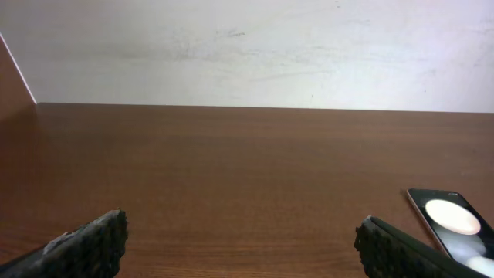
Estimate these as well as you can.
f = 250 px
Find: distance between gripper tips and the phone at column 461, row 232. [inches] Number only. 12.9
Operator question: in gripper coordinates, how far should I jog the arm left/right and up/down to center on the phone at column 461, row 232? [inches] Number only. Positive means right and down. (9.9, 6.0)
